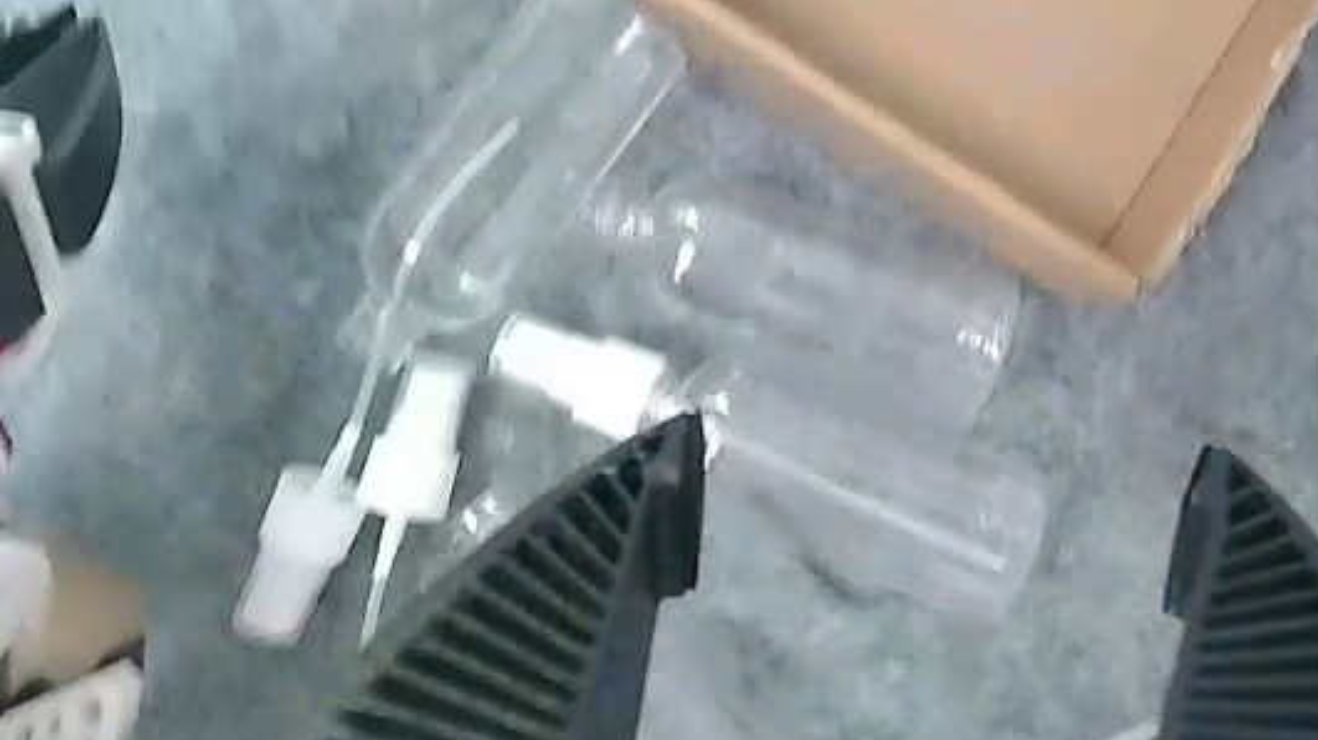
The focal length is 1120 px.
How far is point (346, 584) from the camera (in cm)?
30.7
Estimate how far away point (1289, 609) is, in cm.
10.2
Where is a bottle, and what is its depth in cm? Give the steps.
Pixel: (919, 525)
Endpoints: (495, 344), (1030, 570)
Span in pixels = √((1030 - 495)² + (570 - 344)²) = 581 px
Real span ≈ 15.9 cm
Depth = focal length · real span / span in pixels = 1120 · 15.9 / 581 = 30.7 cm
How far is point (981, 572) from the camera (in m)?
0.312
